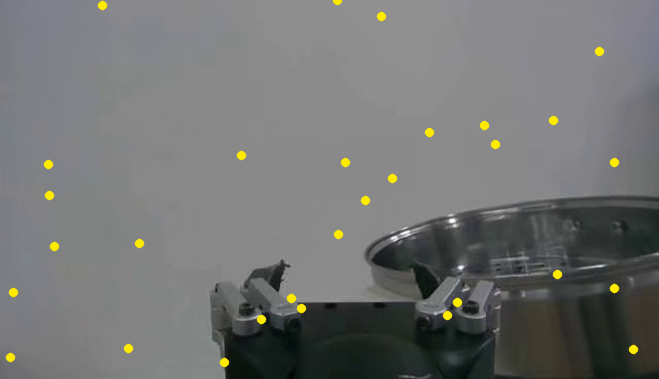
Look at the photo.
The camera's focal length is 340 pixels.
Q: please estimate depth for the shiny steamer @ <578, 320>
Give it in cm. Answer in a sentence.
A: The shiny steamer @ <578, 320> sits 20.4 cm from the camera.
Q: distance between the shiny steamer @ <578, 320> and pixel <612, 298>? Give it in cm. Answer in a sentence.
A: The 3D distance between the shiny steamer @ <578, 320> and pixel <612, 298> comes to 2.3 cm.
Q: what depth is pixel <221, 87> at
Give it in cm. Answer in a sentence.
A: The range from the camera to pixel <221, 87> is 59.8 cm.
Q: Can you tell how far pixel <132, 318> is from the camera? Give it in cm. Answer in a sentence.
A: Seen from the camera, pixel <132, 318> lies at a depth of 58.3 cm.
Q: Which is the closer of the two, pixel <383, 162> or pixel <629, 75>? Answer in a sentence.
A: Depth-wise, of pixel <383, 162> and pixel <629, 75>, the nearer is pixel <383, 162>.
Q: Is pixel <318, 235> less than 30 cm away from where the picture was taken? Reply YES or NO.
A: NO
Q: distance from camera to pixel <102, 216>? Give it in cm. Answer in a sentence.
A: The camera depth at pixel <102, 216> is 56.9 cm.
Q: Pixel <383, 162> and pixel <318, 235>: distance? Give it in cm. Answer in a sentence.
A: Between pixel <383, 162> and pixel <318, 235>, the distance is 18.9 cm.
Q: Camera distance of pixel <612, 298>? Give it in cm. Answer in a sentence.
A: From the viewpoint of this photo, pixel <612, 298> is 20.1 cm away.
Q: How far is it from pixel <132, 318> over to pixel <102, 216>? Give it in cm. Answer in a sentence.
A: The 3D distance between pixel <132, 318> and pixel <102, 216> comes to 18.2 cm.
